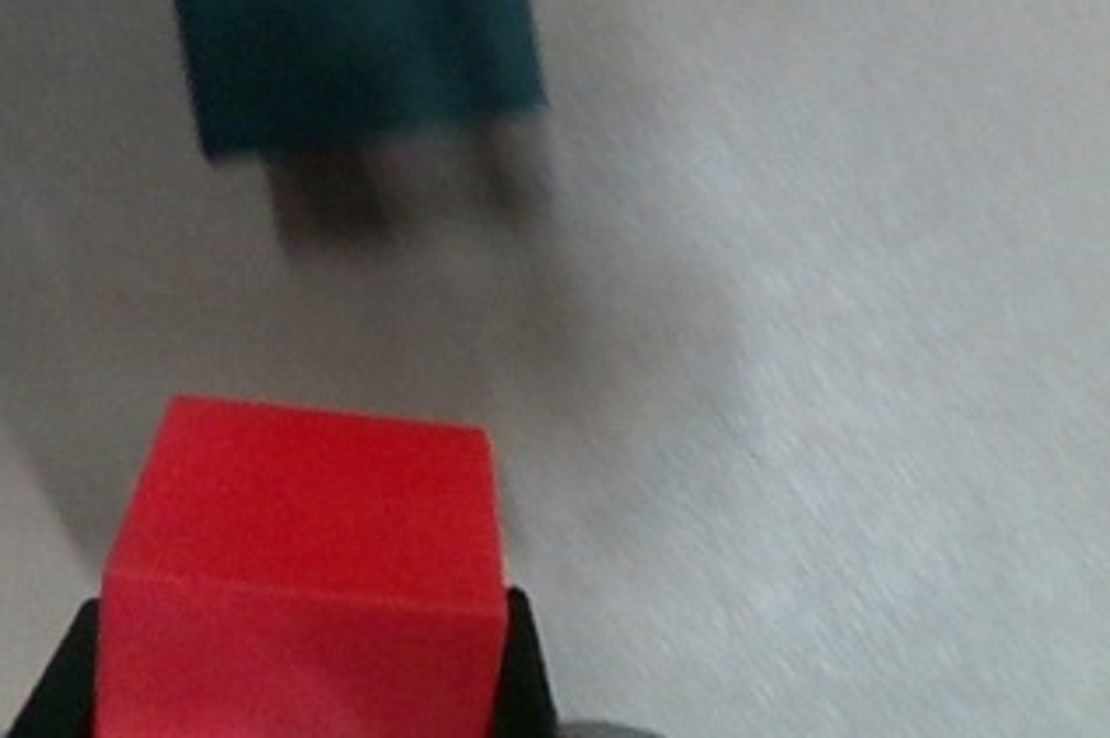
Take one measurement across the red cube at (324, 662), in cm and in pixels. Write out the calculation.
Physical span ≈ 3.6 cm
Edges: (96, 638), (500, 681)
Apparent span = √((500 − 96)² + (681 − 638)²) = 406 px
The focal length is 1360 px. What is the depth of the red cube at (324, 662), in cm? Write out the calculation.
Distance = focal length × physical span / apparent span = 1360 × 3.6 / 406 = 12.1 cm
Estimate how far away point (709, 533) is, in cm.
17.2
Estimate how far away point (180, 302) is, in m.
0.173
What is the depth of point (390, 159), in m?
0.167
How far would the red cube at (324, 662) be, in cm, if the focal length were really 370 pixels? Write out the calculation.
Distance = focal length × physical span / apparent span = 370 × 3.6 / 406 = 3.3 cm
